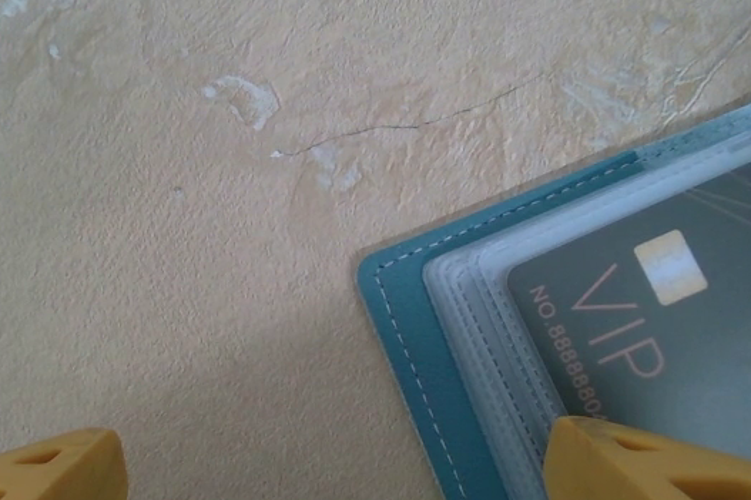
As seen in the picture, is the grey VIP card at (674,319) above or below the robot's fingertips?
Above.

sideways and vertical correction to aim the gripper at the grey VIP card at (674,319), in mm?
57 mm right, 21 mm up.

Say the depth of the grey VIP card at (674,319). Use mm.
About 91 mm.

